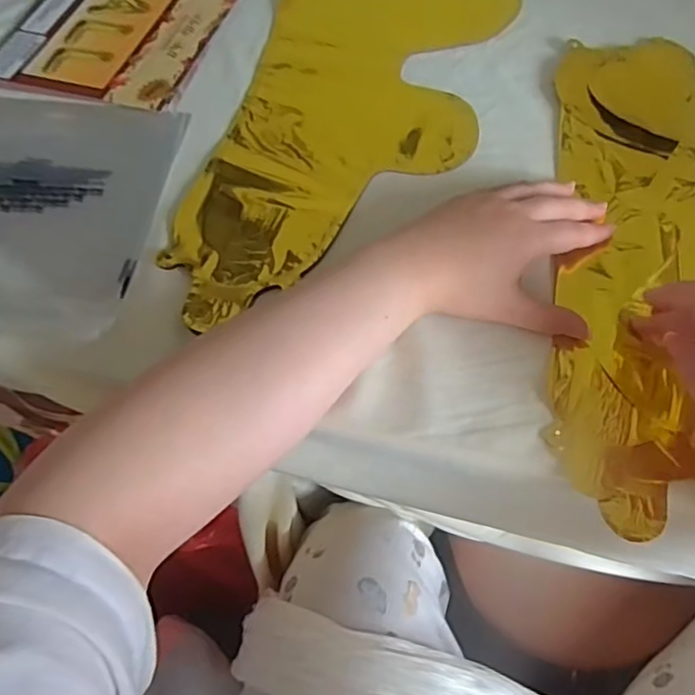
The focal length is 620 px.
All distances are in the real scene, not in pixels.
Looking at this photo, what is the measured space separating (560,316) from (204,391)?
0.730ft

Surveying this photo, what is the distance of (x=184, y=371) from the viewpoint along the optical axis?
355 millimetres

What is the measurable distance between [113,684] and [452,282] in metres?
0.271

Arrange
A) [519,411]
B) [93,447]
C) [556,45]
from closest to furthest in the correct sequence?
[93,447] < [519,411] < [556,45]

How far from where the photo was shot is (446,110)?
20.12 inches

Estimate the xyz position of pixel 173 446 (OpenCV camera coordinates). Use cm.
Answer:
(-8.5, 5.0, 34.1)

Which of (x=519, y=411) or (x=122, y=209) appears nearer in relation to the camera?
(x=519, y=411)

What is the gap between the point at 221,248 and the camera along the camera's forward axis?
0.460m

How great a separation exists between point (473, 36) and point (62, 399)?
17.62 inches

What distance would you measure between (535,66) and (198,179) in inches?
11.93

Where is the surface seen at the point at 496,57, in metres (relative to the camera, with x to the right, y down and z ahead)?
(0.136, -0.260, 0.538)

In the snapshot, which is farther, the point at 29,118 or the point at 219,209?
the point at 29,118

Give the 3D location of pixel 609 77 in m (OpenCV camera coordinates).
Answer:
(0.230, -0.237, 0.508)

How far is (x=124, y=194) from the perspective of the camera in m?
0.501

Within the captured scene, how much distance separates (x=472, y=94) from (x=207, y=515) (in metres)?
0.390

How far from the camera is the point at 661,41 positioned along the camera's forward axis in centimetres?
52.2

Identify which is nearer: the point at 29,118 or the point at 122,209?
the point at 122,209

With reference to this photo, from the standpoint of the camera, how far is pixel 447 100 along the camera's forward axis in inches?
20.35

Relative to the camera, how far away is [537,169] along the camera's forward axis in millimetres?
472

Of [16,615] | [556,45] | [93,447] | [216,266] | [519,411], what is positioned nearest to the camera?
[16,615]

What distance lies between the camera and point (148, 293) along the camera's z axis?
452 mm

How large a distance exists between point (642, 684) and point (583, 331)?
1.216 feet

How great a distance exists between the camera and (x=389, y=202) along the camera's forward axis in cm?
46.7
